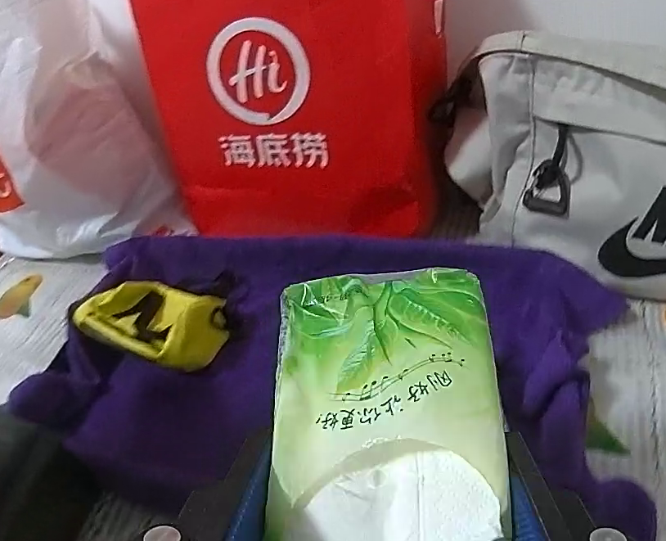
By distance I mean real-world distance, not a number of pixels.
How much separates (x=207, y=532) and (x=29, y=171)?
0.41 m

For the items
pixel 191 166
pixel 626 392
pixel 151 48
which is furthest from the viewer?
pixel 191 166

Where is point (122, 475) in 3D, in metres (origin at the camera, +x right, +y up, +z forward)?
(-0.114, -0.104, 0.234)

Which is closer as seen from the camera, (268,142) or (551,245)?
(551,245)

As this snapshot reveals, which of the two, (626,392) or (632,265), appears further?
(632,265)

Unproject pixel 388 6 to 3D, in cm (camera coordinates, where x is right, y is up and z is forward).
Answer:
(3.2, 17.3, 29.5)

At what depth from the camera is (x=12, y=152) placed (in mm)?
369

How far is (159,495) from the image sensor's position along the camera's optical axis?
0.23 metres

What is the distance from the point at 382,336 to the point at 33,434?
221 millimetres

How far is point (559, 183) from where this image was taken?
0.32m

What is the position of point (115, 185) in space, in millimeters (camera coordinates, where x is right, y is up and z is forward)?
(-202, 81, 433)

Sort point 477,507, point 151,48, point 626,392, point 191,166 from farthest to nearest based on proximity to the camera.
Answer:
point 191,166, point 151,48, point 626,392, point 477,507

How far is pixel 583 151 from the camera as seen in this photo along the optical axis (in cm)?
30.1

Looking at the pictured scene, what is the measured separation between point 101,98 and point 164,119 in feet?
0.23

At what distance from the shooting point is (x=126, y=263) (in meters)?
0.39

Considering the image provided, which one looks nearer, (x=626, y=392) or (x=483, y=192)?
(x=626, y=392)

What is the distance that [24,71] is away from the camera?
33.9 centimetres

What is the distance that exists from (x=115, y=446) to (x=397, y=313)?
0.810 ft

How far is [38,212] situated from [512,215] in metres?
0.41

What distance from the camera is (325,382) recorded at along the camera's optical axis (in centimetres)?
10.9

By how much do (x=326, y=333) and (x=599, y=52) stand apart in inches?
11.15

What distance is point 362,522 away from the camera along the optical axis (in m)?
0.09

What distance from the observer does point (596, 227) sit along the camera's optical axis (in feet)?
1.01
